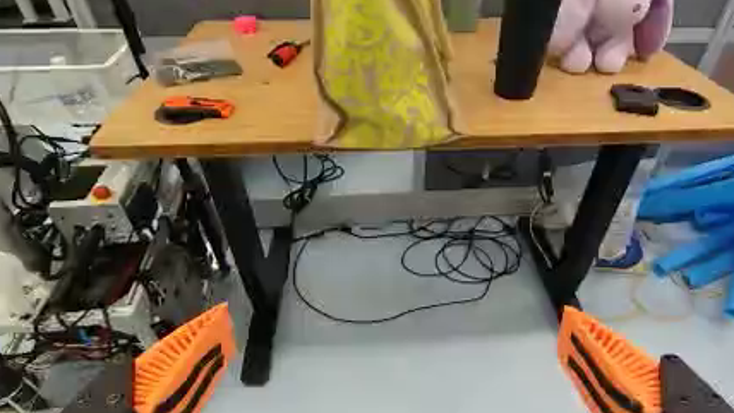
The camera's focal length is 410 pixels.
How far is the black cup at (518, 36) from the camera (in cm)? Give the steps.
Actual size ≈ 6.8 cm
Endpoints: (501, 35), (547, 40)
Size in the image = √((547 − 501)² + (40 − 35)²) = 46 px
Depth = focal length × actual size / size in the image = 410 × 6.8 / 46 = 60.6 cm
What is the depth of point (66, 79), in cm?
75.8
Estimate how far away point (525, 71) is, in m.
0.649
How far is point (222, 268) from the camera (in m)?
1.256
